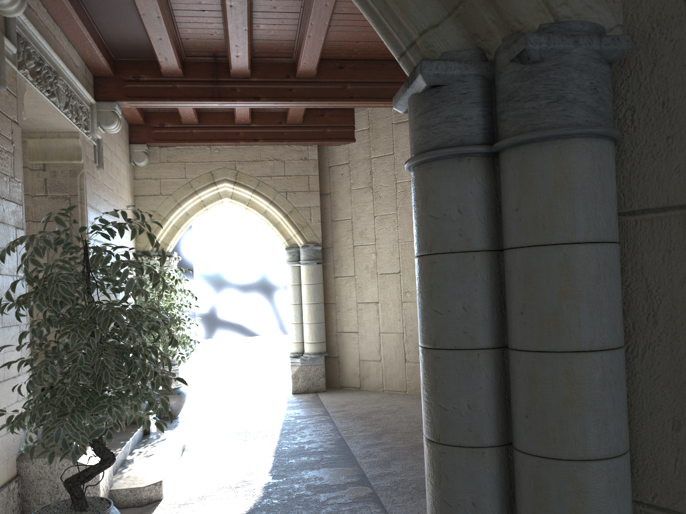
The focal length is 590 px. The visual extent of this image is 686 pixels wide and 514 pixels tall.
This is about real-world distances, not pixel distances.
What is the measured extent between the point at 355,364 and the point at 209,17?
4.10 meters

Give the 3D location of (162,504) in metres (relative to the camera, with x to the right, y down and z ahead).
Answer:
(-1.05, 1.29, 3.46)

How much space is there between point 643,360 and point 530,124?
604 mm

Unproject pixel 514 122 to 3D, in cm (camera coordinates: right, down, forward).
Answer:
(38, -36, 133)

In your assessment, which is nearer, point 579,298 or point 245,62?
point 579,298

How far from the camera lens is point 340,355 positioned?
720cm

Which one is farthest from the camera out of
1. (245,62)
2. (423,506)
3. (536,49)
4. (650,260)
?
(245,62)

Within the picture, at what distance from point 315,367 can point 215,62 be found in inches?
138

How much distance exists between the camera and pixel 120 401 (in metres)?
2.54

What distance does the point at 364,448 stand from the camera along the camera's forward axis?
14.7 ft

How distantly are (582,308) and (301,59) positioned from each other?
4276mm

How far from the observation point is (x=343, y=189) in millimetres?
7120

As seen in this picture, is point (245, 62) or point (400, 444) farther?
point (245, 62)

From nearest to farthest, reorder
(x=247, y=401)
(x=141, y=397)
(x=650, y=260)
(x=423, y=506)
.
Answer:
(x=650, y=260) → (x=141, y=397) → (x=423, y=506) → (x=247, y=401)

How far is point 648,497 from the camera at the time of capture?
138cm

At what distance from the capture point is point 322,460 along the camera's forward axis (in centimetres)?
421

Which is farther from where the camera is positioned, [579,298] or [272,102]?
[272,102]

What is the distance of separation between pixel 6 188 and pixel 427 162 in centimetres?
267

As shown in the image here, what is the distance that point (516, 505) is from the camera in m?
1.38

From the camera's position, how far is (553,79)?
1.27 m

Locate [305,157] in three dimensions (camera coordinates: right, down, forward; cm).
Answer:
(-45, -151, 705)

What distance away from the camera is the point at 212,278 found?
8.69 meters

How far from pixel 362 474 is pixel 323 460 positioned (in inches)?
17.4
